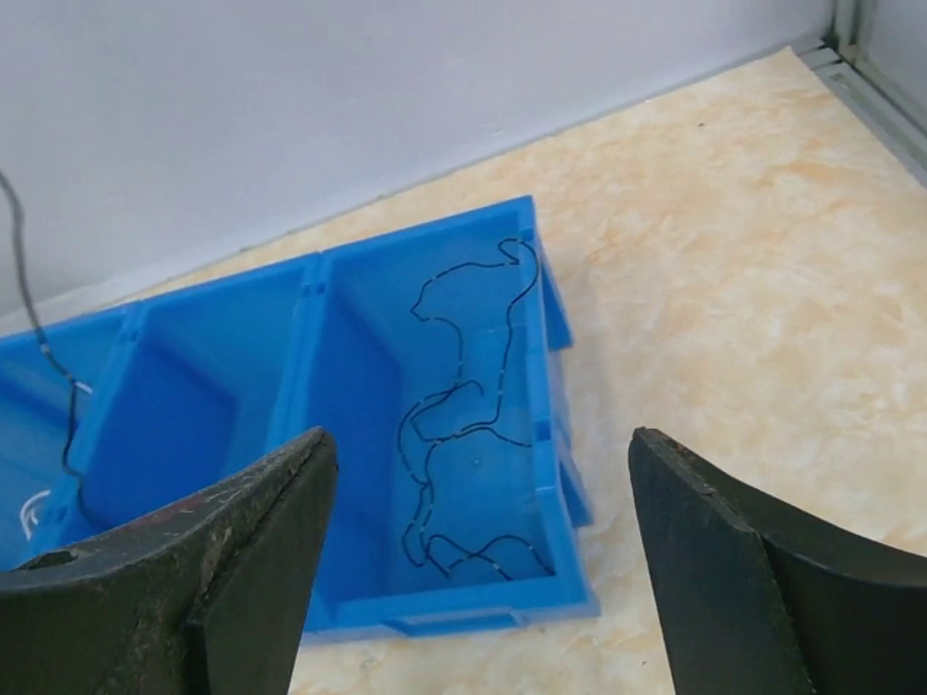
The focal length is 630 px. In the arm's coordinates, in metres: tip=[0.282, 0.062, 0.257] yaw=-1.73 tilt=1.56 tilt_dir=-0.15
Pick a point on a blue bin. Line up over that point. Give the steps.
Blue bin: pixel (322, 306)
Going straight down, the gripper lands at: (639, 669)
Error right in the picture ~ -0.157 m
Error up in the picture ~ 0.198 m
Picture right, in the arm's axes = (cos(yaw), sin(yaw)) = (cos(-1.73), sin(-1.73)) = (-0.159, -0.987)
Picture up, in the arm's axes = (-sin(yaw), cos(yaw)) = (0.987, -0.159)
Move = error right * picture right + error up * picture up = -0.157 * (-0.159, -0.987) + 0.198 * (0.987, -0.159) = (0.220, 0.123) m
New position = tip + move = (0.282, 0.062) + (0.220, 0.123) = (0.502, 0.185) m
Distance to move = sqrt(0.220**2 + 0.123**2) = 0.252 m
Lined up to begin with (within 0.02 m)? 0.252 >= 0.02, so no
